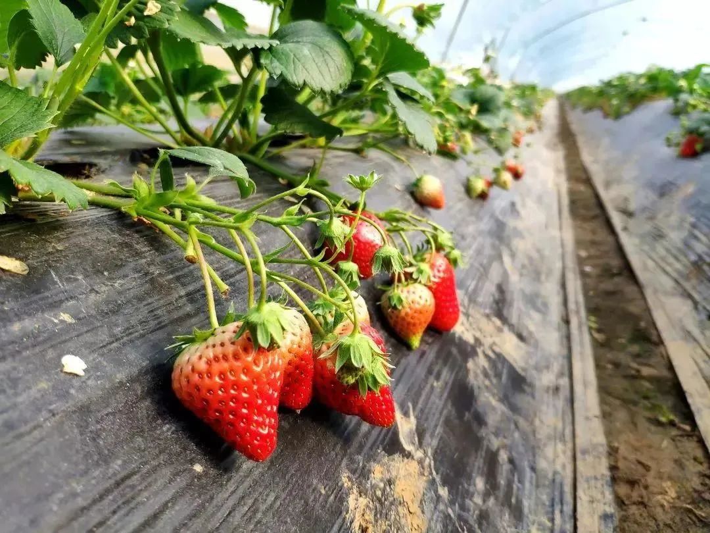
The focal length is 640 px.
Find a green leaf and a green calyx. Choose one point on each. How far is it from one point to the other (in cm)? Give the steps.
Green leaf: at (214, 35), depth ≈ 29.5 cm
Green calyx: at (200, 333), depth ≈ 21.6 cm
Offset across the image ≈ 13.0 cm
Depth offset = 29.5 − 21.6 = 7.9 cm
Straight-line distance = √(offset across the image² + depth offset²) = √(13.0² + 7.9²) = 15.2 cm
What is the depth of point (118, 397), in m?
0.209
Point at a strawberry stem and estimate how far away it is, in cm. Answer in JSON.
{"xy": [204, 276], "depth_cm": 22.2}
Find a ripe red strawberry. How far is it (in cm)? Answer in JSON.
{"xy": [232, 389], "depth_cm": 20.8}
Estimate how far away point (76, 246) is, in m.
0.244
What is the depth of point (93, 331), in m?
0.219
